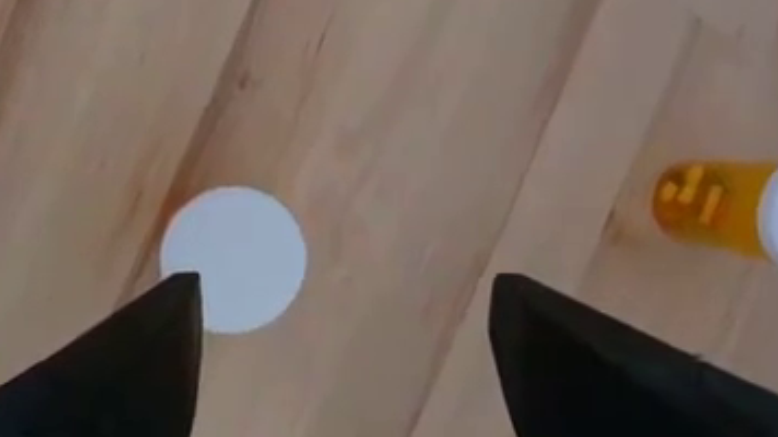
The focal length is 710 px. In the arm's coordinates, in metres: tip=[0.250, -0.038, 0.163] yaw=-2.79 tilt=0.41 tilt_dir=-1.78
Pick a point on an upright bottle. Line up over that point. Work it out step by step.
Upright bottle: pixel (237, 256)
Where the gripper would land: (246, 249)
Error right in the picture ≈ -0.003 m
Error up in the picture ≈ -0.002 m
Picture right, in the arm's axes = (cos(yaw), sin(yaw)) = (cos(-2.79), sin(-2.79)) = (-0.939, -0.344)
Picture up, in the arm's axes = (-sin(yaw), cos(yaw)) = (0.344, -0.939)
Move = error right × picture right + error up × picture up = -0.003 × (-0.939, -0.344) + (-0.002) × (0.344, -0.939) = (0.002, 0.003) m
Goal = tip + move = (0.250, -0.038) + (0.002, 0.003) = (0.252, -0.035) m
Distance to move = √(0.002² + 0.003²) = 0.004 m
Already lined up (within 0.02 m)? 0.004 < 0.02, so yes
